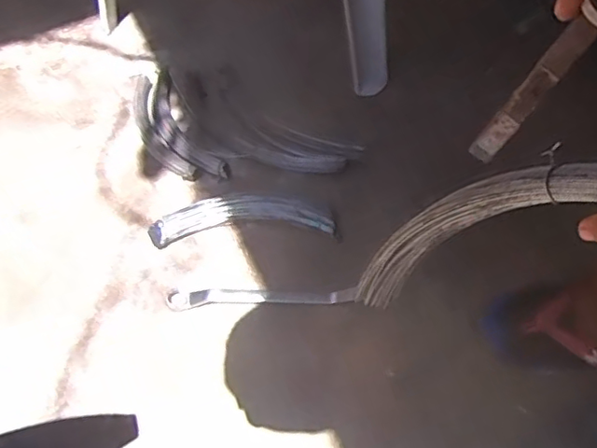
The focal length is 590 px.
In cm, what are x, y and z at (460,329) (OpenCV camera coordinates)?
(18.5, 12.1, 67.6)

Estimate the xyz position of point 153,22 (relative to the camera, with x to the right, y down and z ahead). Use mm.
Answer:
(-259, -359, 1053)

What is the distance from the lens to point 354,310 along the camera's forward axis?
2.293 feet

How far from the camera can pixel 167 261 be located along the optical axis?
0.749 meters

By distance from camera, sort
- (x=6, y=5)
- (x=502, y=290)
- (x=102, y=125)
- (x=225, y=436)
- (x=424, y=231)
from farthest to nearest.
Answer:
(x=6, y=5)
(x=102, y=125)
(x=502, y=290)
(x=225, y=436)
(x=424, y=231)

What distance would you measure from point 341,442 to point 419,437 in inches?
3.24

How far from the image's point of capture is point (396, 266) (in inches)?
18.57

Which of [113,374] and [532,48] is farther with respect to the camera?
[532,48]

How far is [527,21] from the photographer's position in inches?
42.03

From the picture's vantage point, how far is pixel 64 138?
913 millimetres

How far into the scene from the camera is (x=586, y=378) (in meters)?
0.642

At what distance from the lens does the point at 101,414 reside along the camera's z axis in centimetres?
63.6

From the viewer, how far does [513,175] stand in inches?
15.52

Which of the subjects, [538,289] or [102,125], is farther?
[102,125]

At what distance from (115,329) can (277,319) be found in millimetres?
193

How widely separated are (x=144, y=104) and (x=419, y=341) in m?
0.545

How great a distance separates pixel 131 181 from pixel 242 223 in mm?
181

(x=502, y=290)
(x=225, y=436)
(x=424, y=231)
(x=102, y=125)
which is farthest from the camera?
(x=102, y=125)

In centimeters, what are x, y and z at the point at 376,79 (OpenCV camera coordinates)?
(11.8, -21.9, 89.6)

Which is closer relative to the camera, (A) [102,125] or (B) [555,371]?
(B) [555,371]

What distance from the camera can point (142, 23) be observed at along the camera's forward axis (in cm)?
104.0

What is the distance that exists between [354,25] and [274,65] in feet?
0.491

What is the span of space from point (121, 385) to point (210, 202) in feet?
0.819
